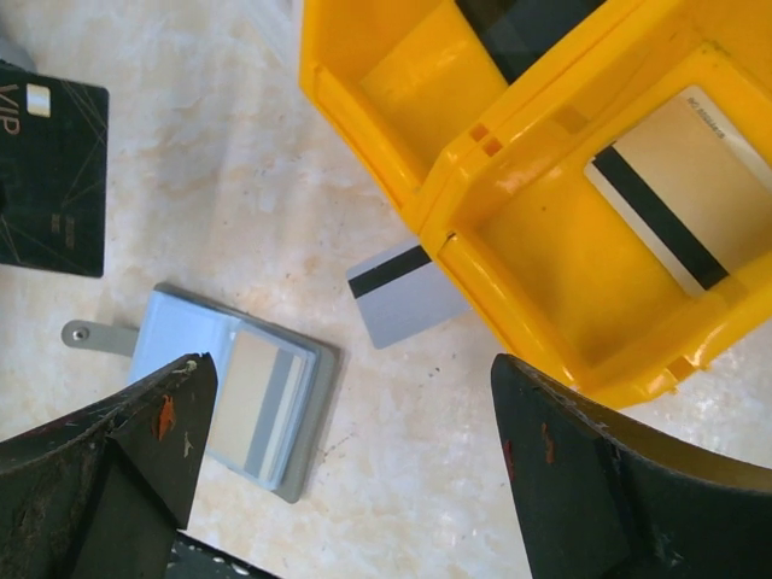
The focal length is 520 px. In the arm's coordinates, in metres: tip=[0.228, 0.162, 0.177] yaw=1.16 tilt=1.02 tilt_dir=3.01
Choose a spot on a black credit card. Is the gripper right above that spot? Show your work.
Black credit card: at (40, 115)
Spot straight below the gripper: (467, 353)
Gap right in the image ≈ -0.140 m
Gap up in the image ≈ 0.098 m
Image right, in the arm's axes = (cos(yaw), sin(yaw)) = (cos(1.16), sin(1.16)) = (0.399, 0.917)
Image up, in the arm's axes = (-sin(yaw), cos(yaw)) = (-0.917, 0.399)
Move = gap right * image right + gap up * image up = -0.140 * (0.399, 0.917) + 0.098 * (-0.917, 0.399) = (-0.146, -0.089) m
Goal = tip + move = (0.228, 0.162) + (-0.146, -0.089) = (0.082, 0.073) m
Distance to move = sqrt((-0.146)^2 + (-0.089)^2) = 0.171 m
Lined up (within 0.02 m)? 0.171 >= 0.02, so no
